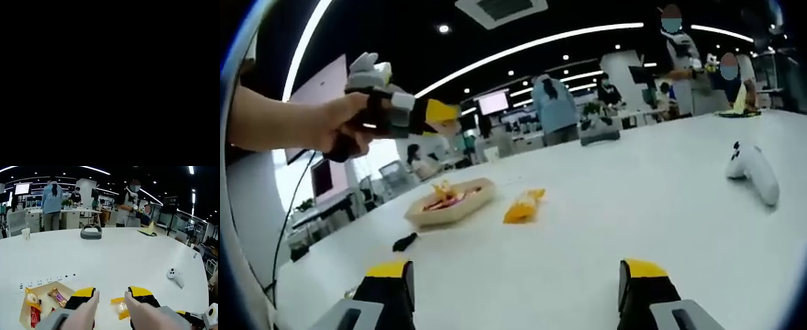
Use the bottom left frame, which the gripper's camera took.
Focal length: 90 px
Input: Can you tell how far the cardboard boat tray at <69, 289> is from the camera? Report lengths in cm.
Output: 23.7 cm
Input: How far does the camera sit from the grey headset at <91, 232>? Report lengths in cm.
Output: 66.6 cm
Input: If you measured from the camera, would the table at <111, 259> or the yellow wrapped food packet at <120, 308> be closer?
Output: the yellow wrapped food packet
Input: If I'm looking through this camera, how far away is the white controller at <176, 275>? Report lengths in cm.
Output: 36.1 cm
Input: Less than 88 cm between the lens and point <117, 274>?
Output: yes
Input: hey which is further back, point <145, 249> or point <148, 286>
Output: point <145, 249>
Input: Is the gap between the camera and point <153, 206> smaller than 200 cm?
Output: no
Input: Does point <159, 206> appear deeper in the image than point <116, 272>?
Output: yes
